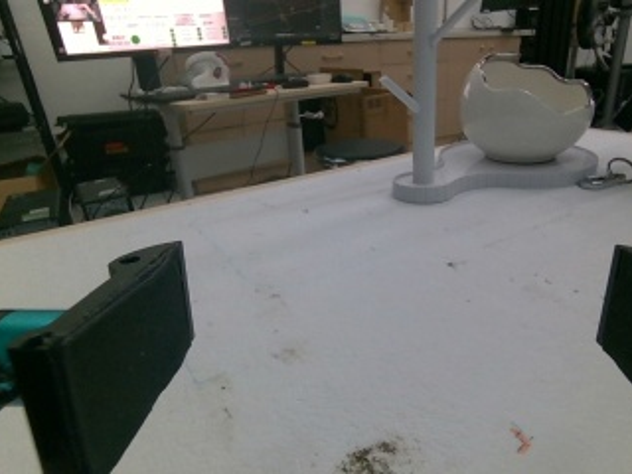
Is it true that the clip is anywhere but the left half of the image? Yes.
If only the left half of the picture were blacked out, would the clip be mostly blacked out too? No.
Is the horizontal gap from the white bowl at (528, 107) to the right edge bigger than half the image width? No.
